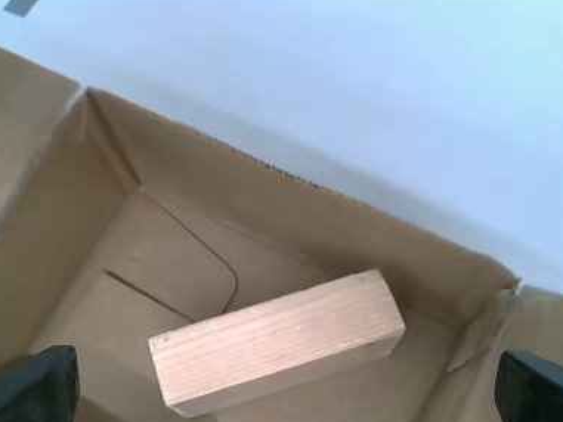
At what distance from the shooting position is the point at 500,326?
0.24 m

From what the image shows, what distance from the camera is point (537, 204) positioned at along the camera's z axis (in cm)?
38.2

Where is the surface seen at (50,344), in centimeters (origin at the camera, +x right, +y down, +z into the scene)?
(-14.7, 8.5, 34.9)

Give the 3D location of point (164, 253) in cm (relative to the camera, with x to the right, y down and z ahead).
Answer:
(-7.7, 2.8, 37.3)

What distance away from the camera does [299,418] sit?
324mm

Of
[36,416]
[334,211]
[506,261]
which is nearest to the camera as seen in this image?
[36,416]

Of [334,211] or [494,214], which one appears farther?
[494,214]

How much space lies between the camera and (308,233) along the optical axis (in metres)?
0.33

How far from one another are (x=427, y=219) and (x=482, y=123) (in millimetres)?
83

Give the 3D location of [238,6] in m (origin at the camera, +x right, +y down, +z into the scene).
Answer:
(-0.035, -0.161, 0.471)

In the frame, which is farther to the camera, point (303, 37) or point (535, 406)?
point (303, 37)

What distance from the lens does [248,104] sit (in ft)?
1.41

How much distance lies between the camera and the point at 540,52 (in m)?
0.43

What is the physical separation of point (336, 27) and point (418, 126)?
10.6 centimetres

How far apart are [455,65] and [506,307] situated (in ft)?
0.77

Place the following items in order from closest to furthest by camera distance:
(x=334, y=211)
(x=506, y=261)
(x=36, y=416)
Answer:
1. (x=36, y=416)
2. (x=334, y=211)
3. (x=506, y=261)

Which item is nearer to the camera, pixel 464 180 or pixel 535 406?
pixel 535 406

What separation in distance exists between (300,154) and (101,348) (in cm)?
18.8

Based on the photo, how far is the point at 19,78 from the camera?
0.29 meters

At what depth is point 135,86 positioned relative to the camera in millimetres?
444

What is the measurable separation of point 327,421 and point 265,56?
0.27m

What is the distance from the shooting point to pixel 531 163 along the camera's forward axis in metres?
0.40

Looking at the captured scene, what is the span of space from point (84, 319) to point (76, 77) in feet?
0.66
